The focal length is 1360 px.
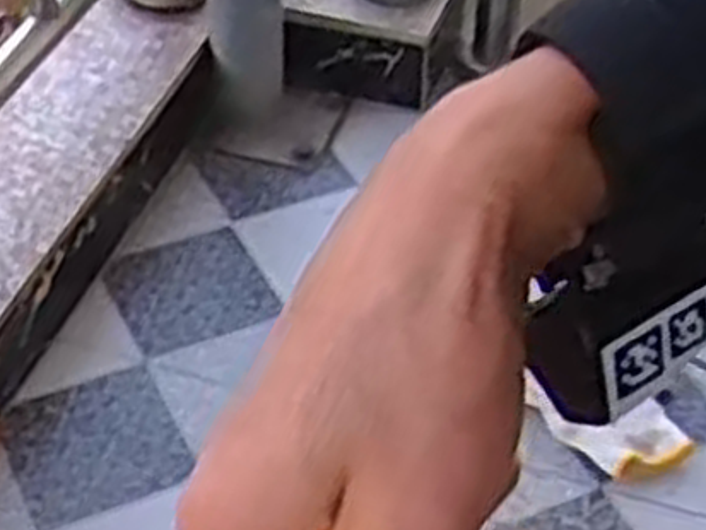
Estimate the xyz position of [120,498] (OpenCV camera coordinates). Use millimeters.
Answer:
(-181, 182, 1053)

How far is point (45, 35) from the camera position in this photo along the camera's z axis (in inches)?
46.52

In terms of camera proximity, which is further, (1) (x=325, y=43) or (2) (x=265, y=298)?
(1) (x=325, y=43)

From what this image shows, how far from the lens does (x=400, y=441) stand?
0.267 metres

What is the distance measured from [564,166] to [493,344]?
0.041m

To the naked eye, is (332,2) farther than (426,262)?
Yes

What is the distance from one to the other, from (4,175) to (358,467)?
3.231ft

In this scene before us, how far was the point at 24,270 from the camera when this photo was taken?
1.113 m

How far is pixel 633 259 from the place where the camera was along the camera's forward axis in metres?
0.320

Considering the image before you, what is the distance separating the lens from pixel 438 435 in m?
0.269

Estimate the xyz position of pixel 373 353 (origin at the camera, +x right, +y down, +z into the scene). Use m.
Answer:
(0.004, 0.018, 0.271)

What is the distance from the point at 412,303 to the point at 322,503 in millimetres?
45

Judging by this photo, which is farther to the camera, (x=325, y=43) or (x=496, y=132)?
(x=325, y=43)

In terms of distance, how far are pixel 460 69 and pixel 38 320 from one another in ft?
1.914

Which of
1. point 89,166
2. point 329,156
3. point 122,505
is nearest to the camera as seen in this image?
point 122,505

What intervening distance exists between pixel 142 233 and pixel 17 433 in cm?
25.7

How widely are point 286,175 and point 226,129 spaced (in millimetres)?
78

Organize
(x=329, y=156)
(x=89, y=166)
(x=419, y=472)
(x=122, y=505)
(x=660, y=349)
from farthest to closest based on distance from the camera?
(x=329, y=156) > (x=89, y=166) > (x=122, y=505) > (x=660, y=349) > (x=419, y=472)

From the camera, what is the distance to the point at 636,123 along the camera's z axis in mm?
288

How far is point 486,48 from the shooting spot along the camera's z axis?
150.7 centimetres

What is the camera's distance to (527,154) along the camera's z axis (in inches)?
10.96

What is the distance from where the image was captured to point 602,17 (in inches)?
11.32

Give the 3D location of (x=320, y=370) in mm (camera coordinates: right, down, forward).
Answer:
(-7, 21, 275)
